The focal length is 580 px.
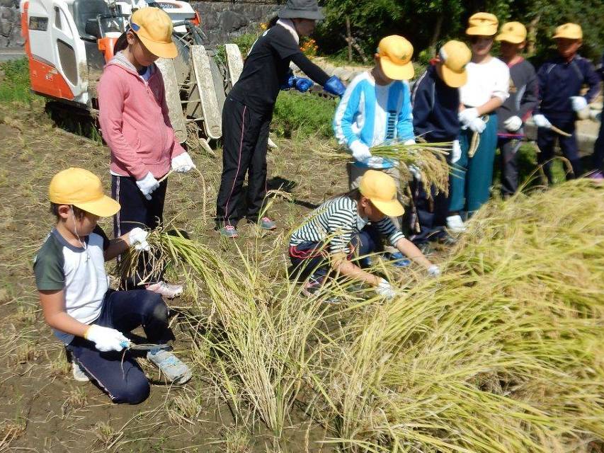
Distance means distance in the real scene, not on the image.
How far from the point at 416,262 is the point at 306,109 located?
4.04 meters

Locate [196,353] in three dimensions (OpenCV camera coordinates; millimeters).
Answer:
(-508, 612, 2791)

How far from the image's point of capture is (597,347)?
221cm

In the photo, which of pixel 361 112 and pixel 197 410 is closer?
pixel 197 410

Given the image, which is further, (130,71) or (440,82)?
(440,82)

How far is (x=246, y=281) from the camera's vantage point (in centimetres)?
281

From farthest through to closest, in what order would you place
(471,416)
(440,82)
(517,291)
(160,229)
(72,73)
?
(72,73), (440,82), (160,229), (517,291), (471,416)

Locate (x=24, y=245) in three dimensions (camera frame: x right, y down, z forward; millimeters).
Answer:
(-1904, 134, 3973)

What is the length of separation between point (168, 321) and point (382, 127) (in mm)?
1692

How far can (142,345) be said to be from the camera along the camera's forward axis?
261 cm

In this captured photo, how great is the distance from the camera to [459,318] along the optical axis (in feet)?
8.09

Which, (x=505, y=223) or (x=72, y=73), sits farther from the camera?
(x=72, y=73)

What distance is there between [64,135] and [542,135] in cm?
498

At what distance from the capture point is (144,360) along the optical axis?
290 centimetres

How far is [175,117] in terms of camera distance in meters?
5.95

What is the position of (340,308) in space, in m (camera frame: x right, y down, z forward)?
(0.19, 0.41, 2.87)

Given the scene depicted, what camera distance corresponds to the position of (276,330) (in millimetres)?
2615

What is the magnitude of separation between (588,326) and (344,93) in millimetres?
2001

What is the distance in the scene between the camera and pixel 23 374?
2764 millimetres

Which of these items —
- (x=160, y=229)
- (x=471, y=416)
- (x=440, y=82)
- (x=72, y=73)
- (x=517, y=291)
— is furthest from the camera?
(x=72, y=73)

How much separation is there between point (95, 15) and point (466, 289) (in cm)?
576

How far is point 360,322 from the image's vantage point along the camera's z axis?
2.63m

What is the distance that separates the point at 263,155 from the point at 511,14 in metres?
6.76
